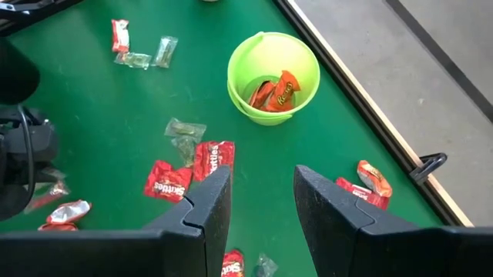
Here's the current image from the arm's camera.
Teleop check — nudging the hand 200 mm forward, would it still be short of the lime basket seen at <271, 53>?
yep
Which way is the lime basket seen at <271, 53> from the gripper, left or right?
Right for the lime basket seen at <271, 53>.
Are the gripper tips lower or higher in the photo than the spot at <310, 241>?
The gripper tips are higher in the photo.
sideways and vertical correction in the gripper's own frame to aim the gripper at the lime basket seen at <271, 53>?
Move the gripper 38 mm right and 37 mm up.
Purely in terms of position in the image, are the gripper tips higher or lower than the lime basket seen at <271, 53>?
In the image, the gripper tips appear lower than the lime basket seen at <271, 53>.
